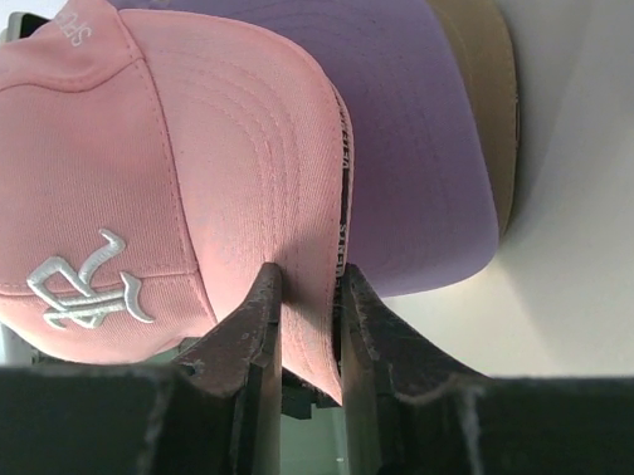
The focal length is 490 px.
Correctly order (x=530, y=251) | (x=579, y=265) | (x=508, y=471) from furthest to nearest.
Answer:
(x=530, y=251) > (x=579, y=265) > (x=508, y=471)

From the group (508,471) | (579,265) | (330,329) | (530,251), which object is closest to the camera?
(508,471)

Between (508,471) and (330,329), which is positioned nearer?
(508,471)

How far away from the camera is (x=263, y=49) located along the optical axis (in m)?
0.144

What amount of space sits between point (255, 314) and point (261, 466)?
0.139ft

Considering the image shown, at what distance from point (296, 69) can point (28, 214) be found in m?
0.114

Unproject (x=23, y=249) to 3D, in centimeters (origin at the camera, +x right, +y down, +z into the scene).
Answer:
(-10.9, 0.4, 18.2)

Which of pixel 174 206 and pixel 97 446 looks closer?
pixel 97 446

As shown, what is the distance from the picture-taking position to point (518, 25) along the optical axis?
19.3 centimetres

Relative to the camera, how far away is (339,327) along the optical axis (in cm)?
13.2

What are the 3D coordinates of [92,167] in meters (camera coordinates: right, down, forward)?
(-0.080, -0.025, 0.173)

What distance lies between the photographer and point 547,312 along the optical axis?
0.188 metres

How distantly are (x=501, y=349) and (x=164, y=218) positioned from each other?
0.163 metres

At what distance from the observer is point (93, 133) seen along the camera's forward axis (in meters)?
0.171

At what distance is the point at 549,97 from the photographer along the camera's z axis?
17.5 centimetres

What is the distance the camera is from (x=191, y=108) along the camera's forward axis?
0.519 ft

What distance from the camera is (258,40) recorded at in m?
0.145

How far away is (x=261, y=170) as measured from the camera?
14.7 centimetres

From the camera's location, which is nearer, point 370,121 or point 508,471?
point 508,471

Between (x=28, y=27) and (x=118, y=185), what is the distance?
0.983ft

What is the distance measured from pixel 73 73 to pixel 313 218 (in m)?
0.103

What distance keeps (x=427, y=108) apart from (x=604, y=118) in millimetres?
56

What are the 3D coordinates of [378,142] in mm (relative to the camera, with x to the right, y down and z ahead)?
(22, -35, 177)
